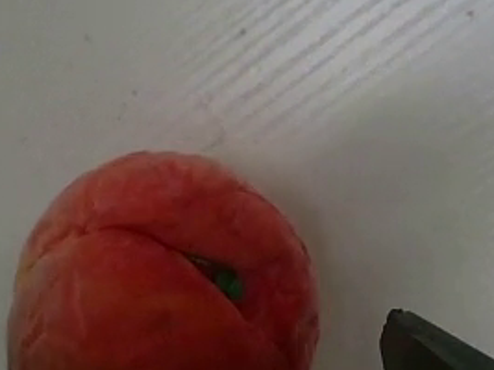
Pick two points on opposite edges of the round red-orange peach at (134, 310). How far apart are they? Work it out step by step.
Real span: about 6.0 cm
Edges: (12, 310), (317, 310)
Span in pixels = 317 - 12 = 305 px
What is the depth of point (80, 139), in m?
0.18
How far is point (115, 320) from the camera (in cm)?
12.5
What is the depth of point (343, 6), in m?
0.17
